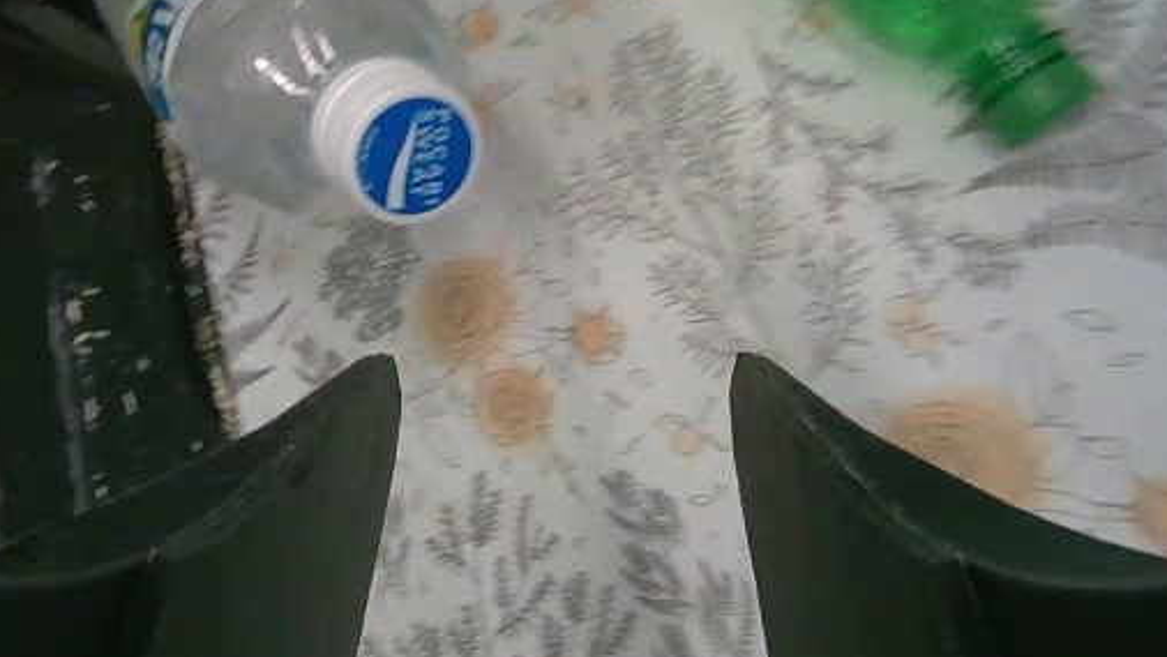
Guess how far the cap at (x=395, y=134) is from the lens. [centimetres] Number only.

17.5

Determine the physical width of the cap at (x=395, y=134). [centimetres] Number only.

3.4

